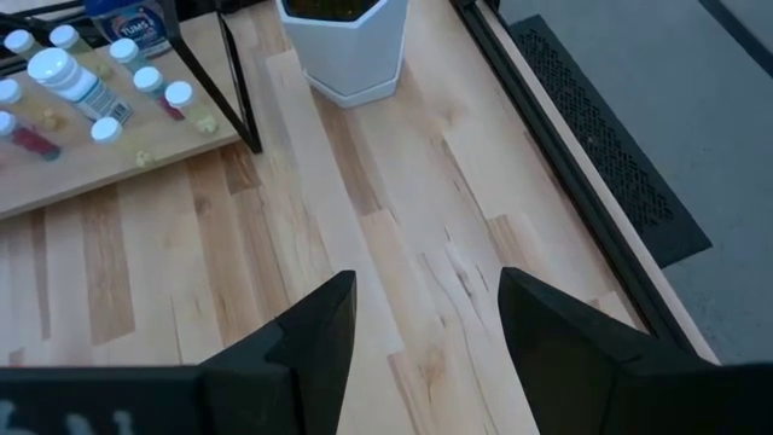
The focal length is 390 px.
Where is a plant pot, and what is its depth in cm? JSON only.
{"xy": [350, 50], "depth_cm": 39.3}
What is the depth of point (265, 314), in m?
0.409
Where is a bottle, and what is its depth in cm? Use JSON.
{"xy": [54, 70], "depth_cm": 37.4}
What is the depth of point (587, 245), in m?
0.413
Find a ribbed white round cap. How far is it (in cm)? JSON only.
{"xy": [149, 79], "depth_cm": 39.0}
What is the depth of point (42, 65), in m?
0.375
